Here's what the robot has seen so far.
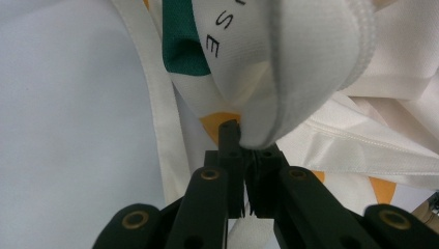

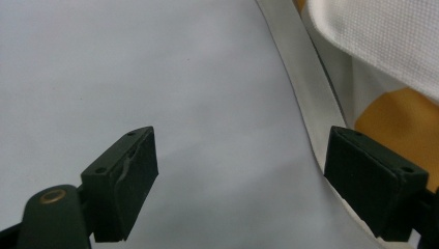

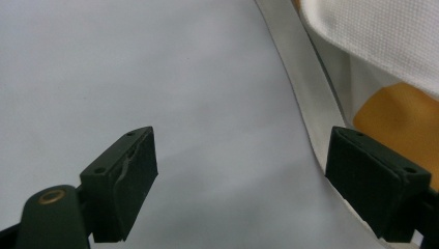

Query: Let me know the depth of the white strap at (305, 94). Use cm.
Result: 16.2
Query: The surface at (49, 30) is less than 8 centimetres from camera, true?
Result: nope
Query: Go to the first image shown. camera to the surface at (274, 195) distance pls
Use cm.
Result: 8.3
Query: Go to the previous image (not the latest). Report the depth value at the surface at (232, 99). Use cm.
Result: 15.5
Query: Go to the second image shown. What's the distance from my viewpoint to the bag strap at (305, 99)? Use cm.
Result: 15.9
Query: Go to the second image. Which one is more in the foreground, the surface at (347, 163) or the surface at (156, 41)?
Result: surface at (347, 163)
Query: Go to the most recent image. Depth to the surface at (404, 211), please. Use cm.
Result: 6.6
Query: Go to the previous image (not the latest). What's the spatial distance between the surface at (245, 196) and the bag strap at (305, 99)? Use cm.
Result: 7.9
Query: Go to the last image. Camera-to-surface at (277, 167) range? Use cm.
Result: 15.2
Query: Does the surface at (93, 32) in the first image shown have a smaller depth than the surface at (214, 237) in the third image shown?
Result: nope
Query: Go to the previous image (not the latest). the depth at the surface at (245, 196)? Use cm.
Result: 14.3
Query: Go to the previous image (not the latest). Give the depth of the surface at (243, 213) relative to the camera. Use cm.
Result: 14.1
